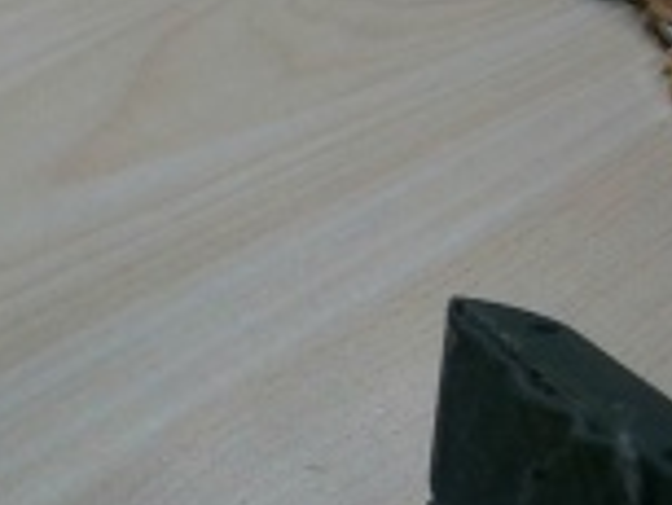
Q: Estimate how far from the lens the point at (362, 305) is. (Unit: centimeters)
A: About 16.0 centimetres.
Q: Taking 24 centimetres as the threshold, is the point at (340, 243) beyond it from the camera?
A: No.
Q: Depth to the point at (309, 68), please. (Unit: centimeters)
A: About 20.2 centimetres.
Q: In this photo, does the point at (50, 32) lie less than 10 centimetres from the point the shot was taken from?
A: No.
Q: At what distance from the camera does the point at (516, 401) appear, in centimeters?
A: About 8.9 centimetres.
